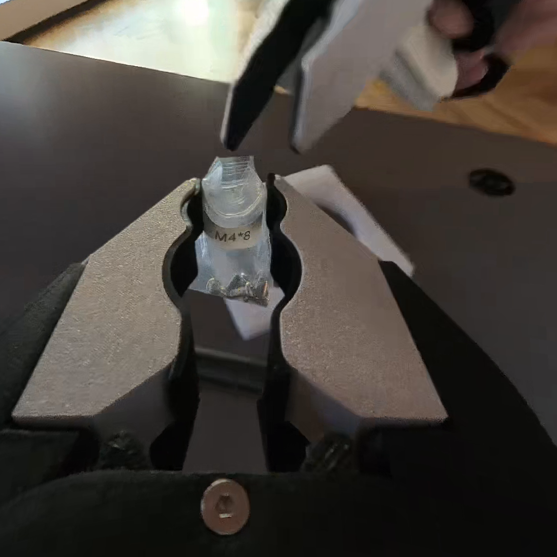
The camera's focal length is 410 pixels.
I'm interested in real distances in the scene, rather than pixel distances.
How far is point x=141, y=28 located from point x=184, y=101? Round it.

I get 355 cm.

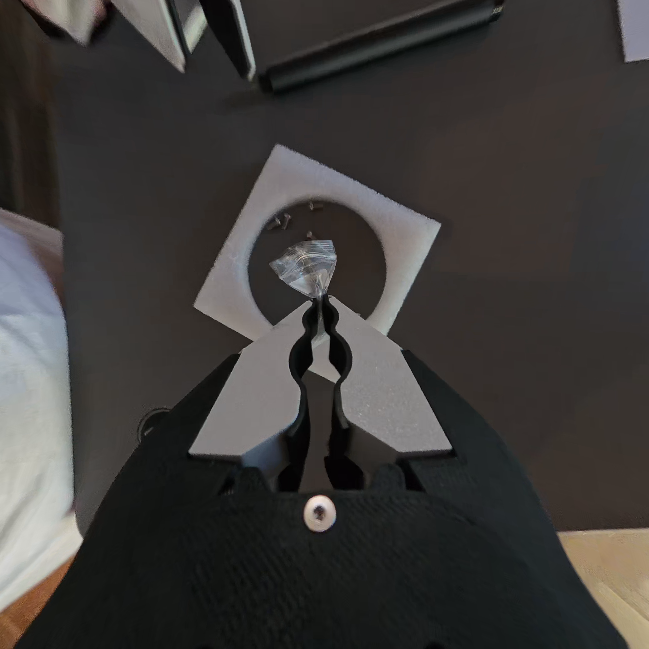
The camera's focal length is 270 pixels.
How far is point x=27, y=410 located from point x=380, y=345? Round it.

I get 21 cm.

